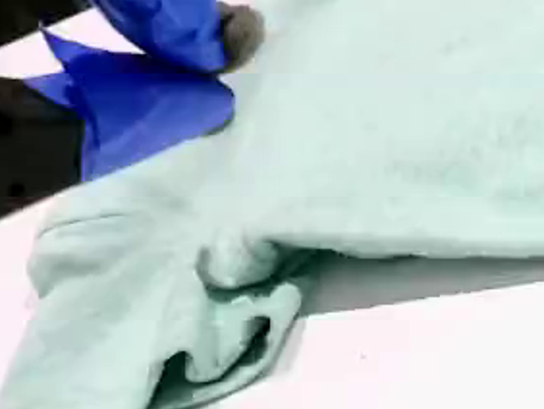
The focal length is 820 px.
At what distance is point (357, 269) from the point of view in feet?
0.592

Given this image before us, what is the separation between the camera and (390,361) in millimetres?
152

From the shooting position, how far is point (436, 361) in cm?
14.7

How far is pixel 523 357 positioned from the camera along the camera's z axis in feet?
0.459

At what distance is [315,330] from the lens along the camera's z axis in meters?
0.170

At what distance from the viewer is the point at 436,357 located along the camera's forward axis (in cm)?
14.8

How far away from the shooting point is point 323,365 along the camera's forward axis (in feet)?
0.526

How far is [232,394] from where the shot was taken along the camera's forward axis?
0.166 metres
